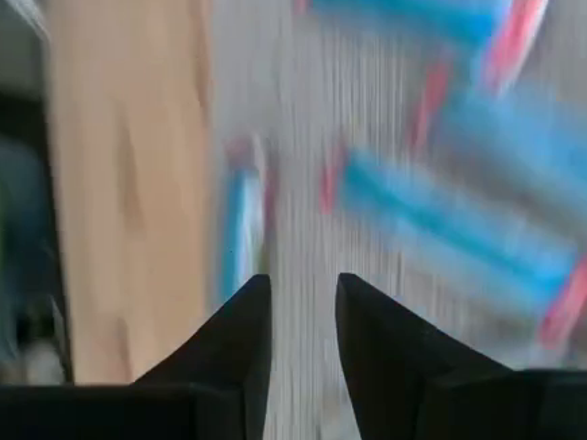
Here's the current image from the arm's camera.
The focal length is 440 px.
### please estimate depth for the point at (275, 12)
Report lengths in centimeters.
26.7 cm

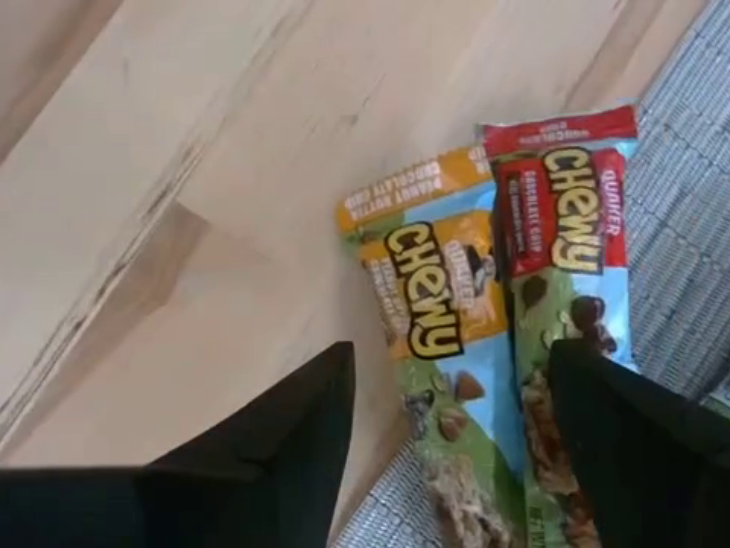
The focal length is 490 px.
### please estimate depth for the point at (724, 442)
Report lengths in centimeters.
5.8 cm

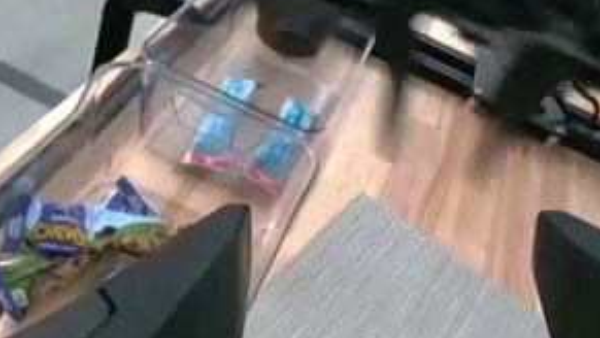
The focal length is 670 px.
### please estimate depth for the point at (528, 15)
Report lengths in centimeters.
31.0 cm

